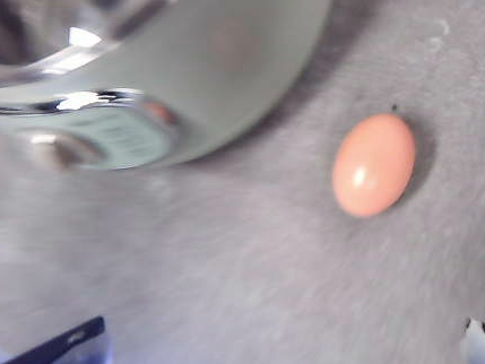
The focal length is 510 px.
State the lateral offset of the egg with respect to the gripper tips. Right 48mm
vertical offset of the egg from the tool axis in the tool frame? Up 12mm
